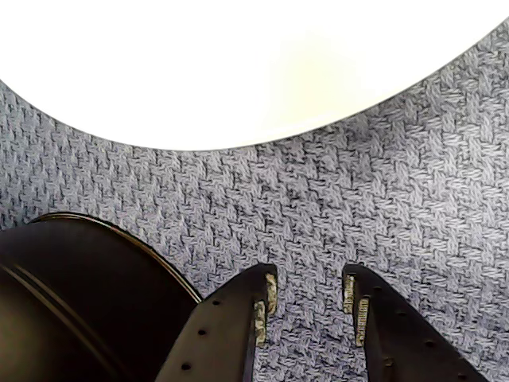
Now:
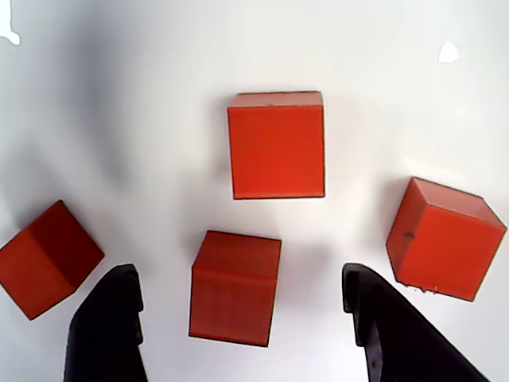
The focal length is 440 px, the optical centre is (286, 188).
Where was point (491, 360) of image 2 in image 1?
out of view
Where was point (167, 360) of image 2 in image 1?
out of view
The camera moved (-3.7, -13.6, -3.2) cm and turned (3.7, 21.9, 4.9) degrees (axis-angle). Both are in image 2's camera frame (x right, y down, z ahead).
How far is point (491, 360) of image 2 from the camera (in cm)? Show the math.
In image 1: out of view, so can't triangulate
Estimated depth ≈ 12.2 cm
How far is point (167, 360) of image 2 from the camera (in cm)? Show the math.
In image 1: out of view, so can't triangulate
Estimated depth ≈ 12.8 cm
